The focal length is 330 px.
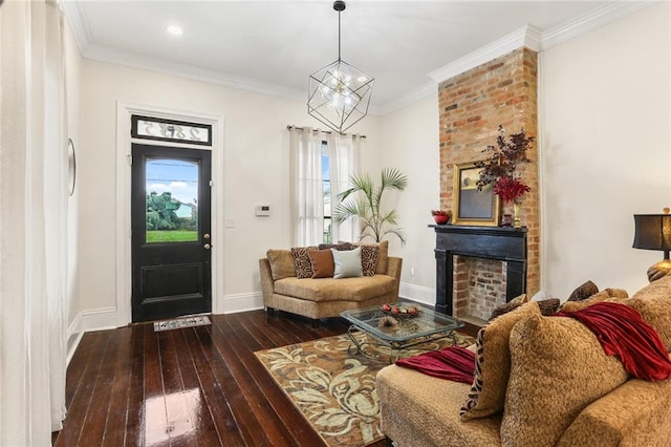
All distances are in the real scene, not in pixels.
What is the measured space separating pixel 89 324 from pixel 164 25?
325 centimetres

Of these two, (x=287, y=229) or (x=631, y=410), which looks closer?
(x=631, y=410)

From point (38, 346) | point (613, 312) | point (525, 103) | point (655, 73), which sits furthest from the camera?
point (525, 103)

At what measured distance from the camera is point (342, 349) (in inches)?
125

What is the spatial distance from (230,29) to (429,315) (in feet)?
11.2

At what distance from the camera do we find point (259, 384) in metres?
2.53

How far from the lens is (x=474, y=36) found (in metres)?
3.54

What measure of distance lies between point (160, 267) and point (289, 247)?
66.5 inches

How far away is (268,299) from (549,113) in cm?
387

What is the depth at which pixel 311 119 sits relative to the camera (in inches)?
201

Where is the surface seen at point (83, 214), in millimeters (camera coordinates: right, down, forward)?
(-2773, -98, 3666)

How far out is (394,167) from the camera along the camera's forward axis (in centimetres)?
551

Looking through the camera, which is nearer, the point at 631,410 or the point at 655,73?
the point at 631,410

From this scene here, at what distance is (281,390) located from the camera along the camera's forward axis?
244cm

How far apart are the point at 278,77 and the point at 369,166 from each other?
2.06m

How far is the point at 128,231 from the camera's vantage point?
153 inches

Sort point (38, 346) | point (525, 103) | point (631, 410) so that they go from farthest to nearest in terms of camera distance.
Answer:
point (525, 103)
point (38, 346)
point (631, 410)

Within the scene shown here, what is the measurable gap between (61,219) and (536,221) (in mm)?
4211

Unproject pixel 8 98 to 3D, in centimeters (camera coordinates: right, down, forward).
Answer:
(-121, -47, 124)

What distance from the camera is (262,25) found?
10.9 ft

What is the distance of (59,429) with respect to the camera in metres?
1.98

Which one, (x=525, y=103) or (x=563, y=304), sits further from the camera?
(x=525, y=103)

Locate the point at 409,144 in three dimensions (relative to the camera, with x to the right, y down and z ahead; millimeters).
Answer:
(1157, -1239, 5219)
